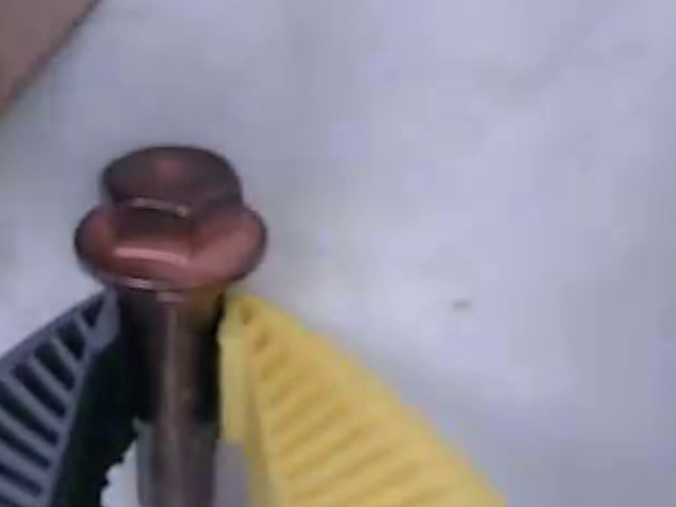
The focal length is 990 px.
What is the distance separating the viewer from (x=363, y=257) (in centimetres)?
13.2

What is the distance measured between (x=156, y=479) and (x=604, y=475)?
62 millimetres

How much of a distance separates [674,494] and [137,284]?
84 mm

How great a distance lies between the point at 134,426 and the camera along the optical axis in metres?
0.121

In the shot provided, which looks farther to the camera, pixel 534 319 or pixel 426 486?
pixel 534 319

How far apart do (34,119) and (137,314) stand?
3.1 centimetres

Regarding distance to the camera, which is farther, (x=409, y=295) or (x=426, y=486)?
(x=409, y=295)

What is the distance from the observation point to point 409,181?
0.128 metres

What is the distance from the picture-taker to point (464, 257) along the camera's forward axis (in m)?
0.132

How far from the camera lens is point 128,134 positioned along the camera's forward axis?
0.124 meters

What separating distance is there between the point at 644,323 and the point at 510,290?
0.018m

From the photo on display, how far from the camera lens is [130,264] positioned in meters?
0.104

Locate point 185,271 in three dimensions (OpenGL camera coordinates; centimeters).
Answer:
(-1.6, -0.2, -10.5)

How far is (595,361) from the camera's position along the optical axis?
0.453 feet

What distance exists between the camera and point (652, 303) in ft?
0.442

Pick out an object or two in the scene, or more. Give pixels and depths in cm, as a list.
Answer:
- copper bolt [172,235]: 10.4 cm

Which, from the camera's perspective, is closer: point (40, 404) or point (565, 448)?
point (40, 404)

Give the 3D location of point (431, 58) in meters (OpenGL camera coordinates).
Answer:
(0.011, 0.024, -0.121)
